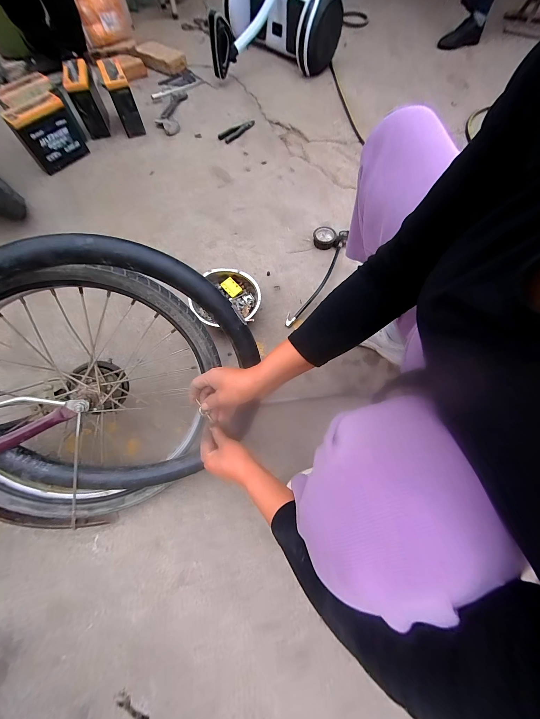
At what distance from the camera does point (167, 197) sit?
0.906m

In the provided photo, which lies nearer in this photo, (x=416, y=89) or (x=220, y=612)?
(x=220, y=612)

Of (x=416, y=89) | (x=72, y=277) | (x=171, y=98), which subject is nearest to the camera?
(x=72, y=277)

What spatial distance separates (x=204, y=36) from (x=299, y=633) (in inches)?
93.66

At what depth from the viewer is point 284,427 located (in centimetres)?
63.9

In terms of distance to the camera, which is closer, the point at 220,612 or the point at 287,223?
the point at 220,612

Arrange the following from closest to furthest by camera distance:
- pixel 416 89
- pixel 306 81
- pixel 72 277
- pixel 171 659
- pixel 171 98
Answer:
pixel 72 277 → pixel 171 659 → pixel 171 98 → pixel 306 81 → pixel 416 89

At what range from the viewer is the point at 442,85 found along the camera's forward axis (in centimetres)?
138.1

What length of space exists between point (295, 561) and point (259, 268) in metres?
0.726

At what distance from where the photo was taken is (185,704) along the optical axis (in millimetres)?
468

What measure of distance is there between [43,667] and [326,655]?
50.7cm

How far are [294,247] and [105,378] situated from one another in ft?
2.167

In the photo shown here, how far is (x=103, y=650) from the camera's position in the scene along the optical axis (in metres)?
0.490

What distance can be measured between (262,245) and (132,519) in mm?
810

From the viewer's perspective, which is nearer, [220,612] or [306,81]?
[220,612]

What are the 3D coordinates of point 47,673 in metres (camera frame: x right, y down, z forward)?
(-0.396, 0.558, 0.477)

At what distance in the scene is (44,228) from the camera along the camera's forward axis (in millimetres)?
848

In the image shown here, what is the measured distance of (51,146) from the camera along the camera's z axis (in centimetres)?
89.3

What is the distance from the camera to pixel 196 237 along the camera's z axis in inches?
33.46

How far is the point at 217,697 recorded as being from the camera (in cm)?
47.4

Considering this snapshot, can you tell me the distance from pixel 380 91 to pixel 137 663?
229.4cm

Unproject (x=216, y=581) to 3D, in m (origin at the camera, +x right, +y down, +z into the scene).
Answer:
(-0.107, 0.442, 0.534)

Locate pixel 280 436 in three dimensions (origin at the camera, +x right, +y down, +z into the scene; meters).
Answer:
(0.024, 0.181, 0.631)
